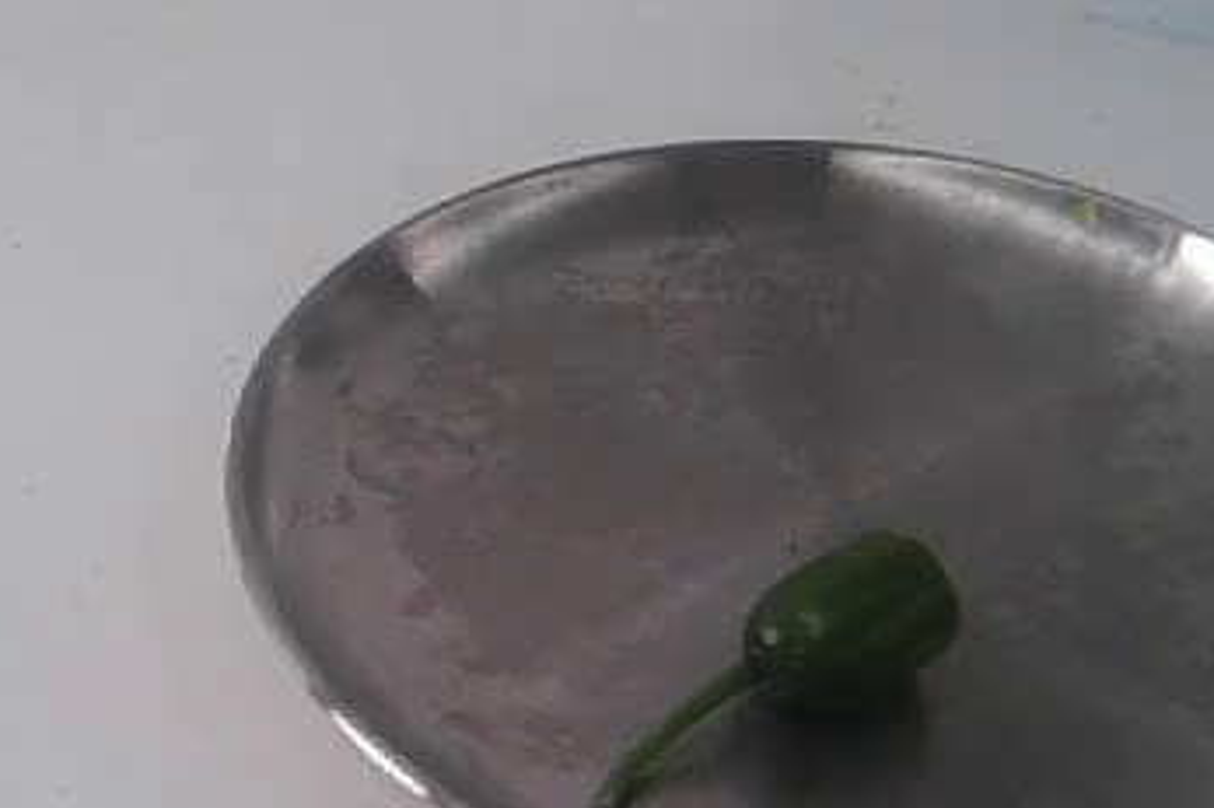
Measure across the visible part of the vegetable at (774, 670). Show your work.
Physical span ≈ 6.5 cm
Edge pixels: (639, 738), (951, 582)
Apparent span = √((951 − 639)² + (738 − 582)²) = 349 px
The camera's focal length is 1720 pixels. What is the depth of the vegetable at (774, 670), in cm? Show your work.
Distance = focal length × physical span / apparent span = 1720 × 6.5 / 349 = 32.0 cm
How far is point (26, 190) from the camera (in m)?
0.476
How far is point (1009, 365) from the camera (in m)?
0.394
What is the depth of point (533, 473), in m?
0.367
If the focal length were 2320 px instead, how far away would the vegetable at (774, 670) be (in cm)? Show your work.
Distance = focal length × physical span / apparent span = 2320 × 6.5 / 349 = 43.2 cm
